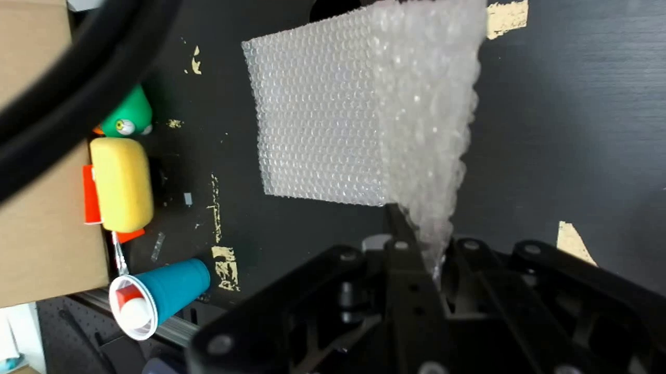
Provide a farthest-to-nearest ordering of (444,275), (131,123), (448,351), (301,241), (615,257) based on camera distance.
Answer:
(131,123) > (301,241) > (615,257) > (444,275) > (448,351)

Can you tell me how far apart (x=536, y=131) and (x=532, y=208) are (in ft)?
0.256

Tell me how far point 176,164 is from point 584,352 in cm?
62.9

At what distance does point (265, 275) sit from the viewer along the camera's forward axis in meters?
0.575

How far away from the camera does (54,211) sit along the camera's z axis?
66.3 cm

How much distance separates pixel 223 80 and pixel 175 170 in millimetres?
182

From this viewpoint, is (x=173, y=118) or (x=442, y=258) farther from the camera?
(x=173, y=118)

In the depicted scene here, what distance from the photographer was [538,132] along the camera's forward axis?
14.72 inches

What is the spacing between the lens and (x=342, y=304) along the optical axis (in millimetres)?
123

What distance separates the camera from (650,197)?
346 mm

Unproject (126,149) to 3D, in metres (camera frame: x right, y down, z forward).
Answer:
(-0.325, -0.059, 0.593)

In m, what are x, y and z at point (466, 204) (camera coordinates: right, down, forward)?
(0.142, 0.018, 0.417)

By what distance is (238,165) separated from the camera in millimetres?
556

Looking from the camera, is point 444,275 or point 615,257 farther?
point 615,257

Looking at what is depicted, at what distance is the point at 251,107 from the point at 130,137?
268 millimetres

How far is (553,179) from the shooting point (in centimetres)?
37.6

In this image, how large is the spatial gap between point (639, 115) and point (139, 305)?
63.4 centimetres

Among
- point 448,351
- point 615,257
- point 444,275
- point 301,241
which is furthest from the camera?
point 301,241

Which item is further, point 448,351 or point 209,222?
point 209,222

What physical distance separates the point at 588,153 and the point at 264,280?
0.445 meters

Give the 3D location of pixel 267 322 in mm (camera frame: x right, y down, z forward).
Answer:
(-16, 32, 91)

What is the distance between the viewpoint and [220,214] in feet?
1.949

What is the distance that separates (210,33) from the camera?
534 mm
